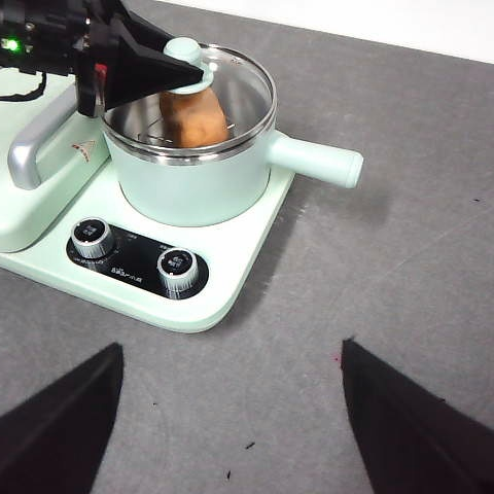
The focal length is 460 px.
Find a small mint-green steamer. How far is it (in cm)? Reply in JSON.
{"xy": [193, 185], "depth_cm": 38.7}
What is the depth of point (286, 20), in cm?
75.5
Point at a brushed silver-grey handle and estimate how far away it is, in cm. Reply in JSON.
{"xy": [22, 156], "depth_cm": 39.6}
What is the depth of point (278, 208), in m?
0.46
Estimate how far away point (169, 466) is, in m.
0.36
